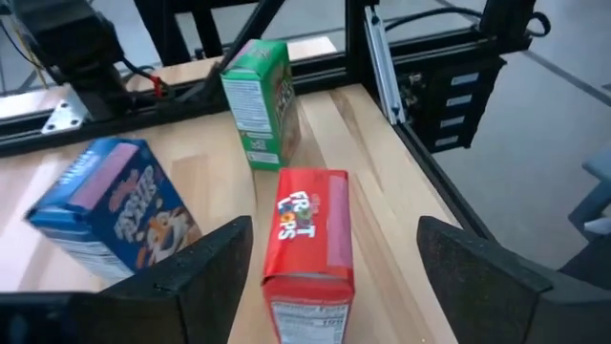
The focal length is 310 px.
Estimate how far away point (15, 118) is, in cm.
45.0
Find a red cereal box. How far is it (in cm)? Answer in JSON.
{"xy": [308, 275], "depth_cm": 13.4}
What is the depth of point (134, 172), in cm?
21.0
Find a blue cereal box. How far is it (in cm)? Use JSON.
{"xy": [111, 213], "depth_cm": 19.1}
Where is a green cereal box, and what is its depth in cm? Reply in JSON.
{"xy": [258, 82], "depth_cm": 26.9}
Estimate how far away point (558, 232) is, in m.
1.16
